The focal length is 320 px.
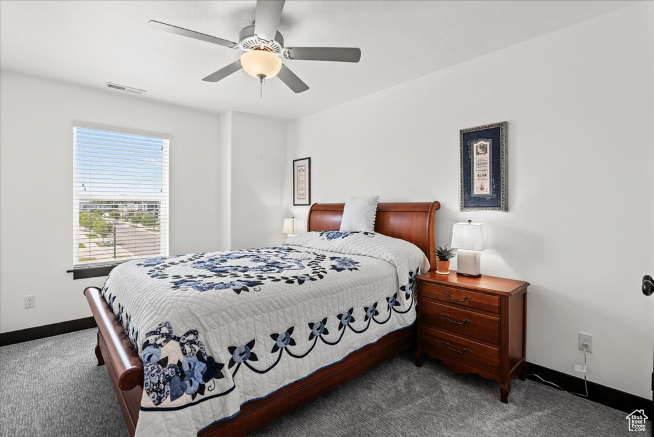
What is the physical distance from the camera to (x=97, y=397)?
211 centimetres

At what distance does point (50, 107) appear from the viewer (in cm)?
319

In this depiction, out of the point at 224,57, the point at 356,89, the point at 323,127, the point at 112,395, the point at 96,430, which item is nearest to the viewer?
the point at 96,430

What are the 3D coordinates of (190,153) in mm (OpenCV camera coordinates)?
(-1804, -866, 4176)

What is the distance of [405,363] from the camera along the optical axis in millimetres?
2590

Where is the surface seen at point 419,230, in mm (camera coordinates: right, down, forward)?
(865, 110, 2938)

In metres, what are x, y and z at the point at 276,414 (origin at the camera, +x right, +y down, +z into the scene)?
(-0.28, 1.08, 1.74)

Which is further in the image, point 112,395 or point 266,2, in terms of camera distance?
point 112,395

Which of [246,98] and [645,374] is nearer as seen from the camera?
[645,374]

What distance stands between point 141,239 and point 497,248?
385cm

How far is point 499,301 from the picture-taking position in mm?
2088

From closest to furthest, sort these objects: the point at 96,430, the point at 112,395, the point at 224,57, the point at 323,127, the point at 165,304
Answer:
the point at 165,304 → the point at 96,430 → the point at 112,395 → the point at 224,57 → the point at 323,127

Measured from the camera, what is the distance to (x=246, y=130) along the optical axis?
4.34 metres

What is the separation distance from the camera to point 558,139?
7.51 feet

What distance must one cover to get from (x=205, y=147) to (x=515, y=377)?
4202 millimetres

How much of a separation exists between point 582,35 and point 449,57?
0.89m

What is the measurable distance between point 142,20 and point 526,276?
11.0ft

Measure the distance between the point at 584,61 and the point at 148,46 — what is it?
322 centimetres

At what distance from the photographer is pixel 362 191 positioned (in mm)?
3682

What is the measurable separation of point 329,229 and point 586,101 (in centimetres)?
257

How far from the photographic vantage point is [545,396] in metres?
2.14

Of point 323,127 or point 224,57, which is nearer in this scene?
point 224,57

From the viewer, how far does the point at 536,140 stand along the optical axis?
7.84 ft
